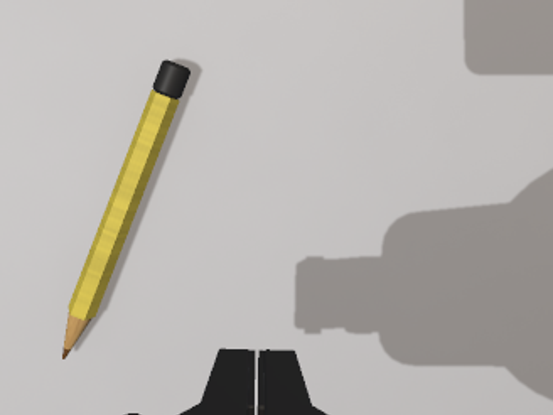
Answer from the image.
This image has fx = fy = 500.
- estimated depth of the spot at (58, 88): 148 mm
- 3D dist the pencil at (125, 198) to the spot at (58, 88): 40 mm
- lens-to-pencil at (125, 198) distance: 149 mm
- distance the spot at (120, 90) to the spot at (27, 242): 57 mm
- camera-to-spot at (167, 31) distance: 145 mm
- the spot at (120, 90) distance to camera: 149 mm
